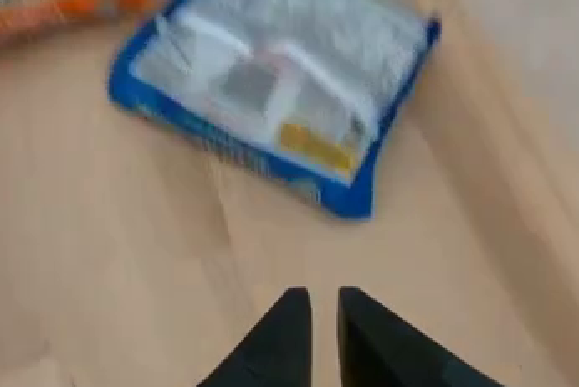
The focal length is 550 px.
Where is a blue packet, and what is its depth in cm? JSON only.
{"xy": [273, 69], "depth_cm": 26.0}
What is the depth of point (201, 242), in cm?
25.8
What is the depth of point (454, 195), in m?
0.266
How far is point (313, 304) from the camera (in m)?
0.248
